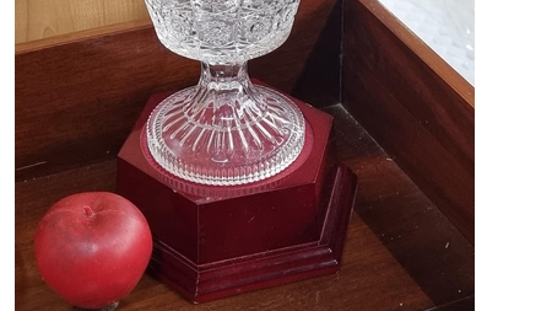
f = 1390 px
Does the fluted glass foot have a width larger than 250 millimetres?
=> No.
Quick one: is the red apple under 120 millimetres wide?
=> Yes.
